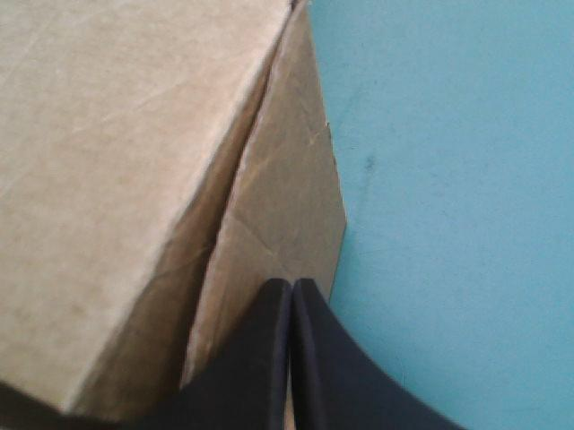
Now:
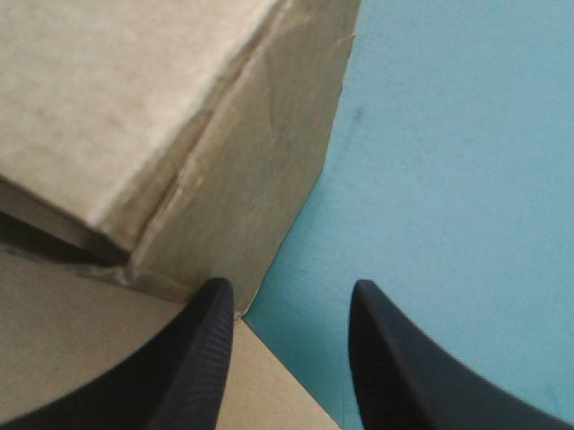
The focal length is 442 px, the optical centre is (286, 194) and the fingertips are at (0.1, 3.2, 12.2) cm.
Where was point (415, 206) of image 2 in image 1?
[445, 242]
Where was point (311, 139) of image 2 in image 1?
[319, 217]
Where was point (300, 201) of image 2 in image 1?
[332, 264]
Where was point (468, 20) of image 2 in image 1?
[459, 46]
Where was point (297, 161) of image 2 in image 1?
[312, 243]
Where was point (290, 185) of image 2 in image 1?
[313, 263]
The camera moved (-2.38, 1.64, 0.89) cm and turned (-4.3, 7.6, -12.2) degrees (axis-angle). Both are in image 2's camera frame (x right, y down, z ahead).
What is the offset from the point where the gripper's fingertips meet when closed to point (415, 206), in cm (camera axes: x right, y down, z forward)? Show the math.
Same point in image 1: (445, 242)
Lens distortion: small
Corrected for the turn = (445, 242) rotated by (4.3, -7.6, 12.2) degrees = (371, 233)
Disparity in x = 371 - 415 = -44 px
Pixels from centre = 371 - 286 = 85 px
Depth = (focal length · move right - pixels from centre · move ahead) / disparity = (442 · (-2.38) - 85 · 0.89) / (-44) = (-1051.96 - 75.65) / (-44) = -1127.61 / (-44) = 25.6 cm
Right of the camera = (x - centre x) · depth / focal length = (415 - 286) · 25.6 / 442 = 7.5 cm
Down from the camera = (y - centre y) · depth / focal length = (206 - 194) · 25.6 / 442 = 0.7 cm
From the fingertips = (right, down, depth) - fingertips = (7.5, 0.7, 25.6) - (0.1, 3.2, 12.2) = (7.4, -2.5, 13.4) cm
Between the fingers? no
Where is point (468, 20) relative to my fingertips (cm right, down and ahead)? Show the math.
Same point in image 1: (459, 46)
Lens distortion: small
Corrected for the turn = (459, 46) rotated by (4.3, -7.6, 12.2) degrees = (428, 50)
Disparity in x = 428 - 468 = -40 px
Pixels from centre = 428 - 286 = 142 px
Depth = (focal length · move right - pixels from centre · move ahead) / disparity = (442 · (-2.38) - 142 · 0.89) / (-40) = (-1051.96 - 126.38) / (-40) = -1178.34 / (-40) = 29.5 cm
Right of the camera ≈ 12.0 cm
Down from the camera ≈ -11.5 cm
From the fingertips = (right, down, depth) - fingertips = (12.0, -11.5, 29.5) - (0.1, 3.2, 12.2) = (11.9, -14.7, 17.3) cm
Between the fingers? no
